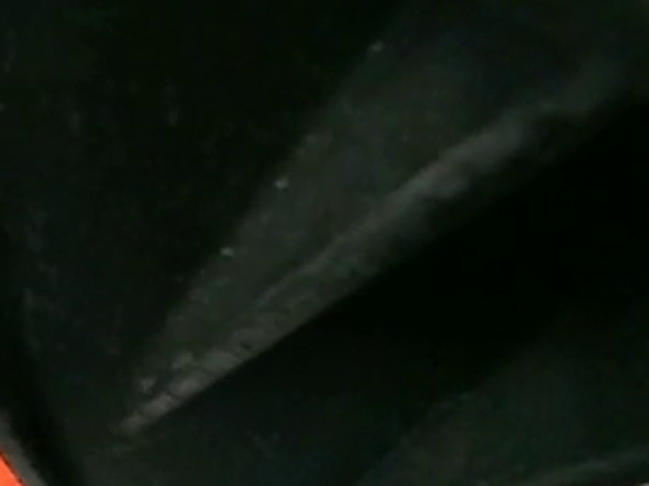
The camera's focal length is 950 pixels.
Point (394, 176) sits 1.9 in from the camera.
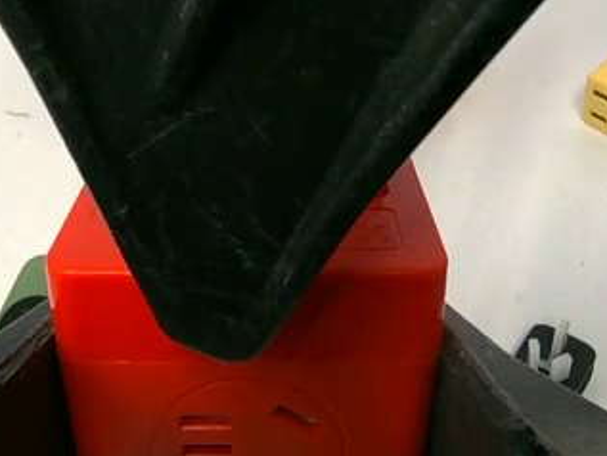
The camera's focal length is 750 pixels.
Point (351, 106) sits 2.8 in from the camera.
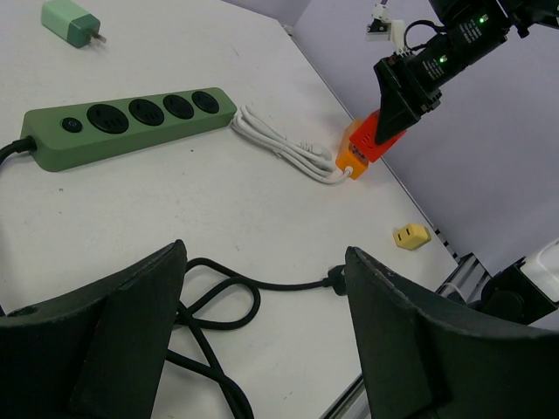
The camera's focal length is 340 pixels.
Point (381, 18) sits 18.9 in from the camera.
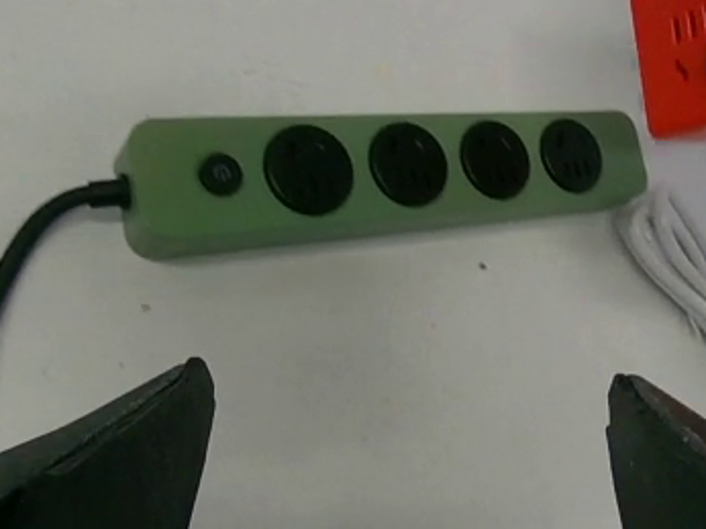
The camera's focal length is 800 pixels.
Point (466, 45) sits 15.8 in from the camera.
